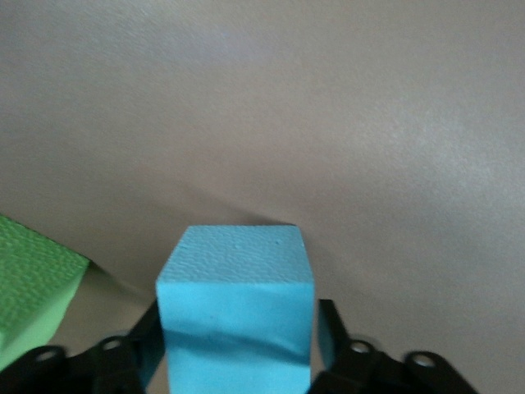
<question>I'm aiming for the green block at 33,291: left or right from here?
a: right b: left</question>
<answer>b</answer>
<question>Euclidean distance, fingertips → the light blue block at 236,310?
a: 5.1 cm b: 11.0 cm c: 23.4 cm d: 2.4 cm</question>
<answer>a</answer>
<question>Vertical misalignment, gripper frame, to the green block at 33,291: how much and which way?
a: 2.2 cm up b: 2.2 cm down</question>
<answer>a</answer>
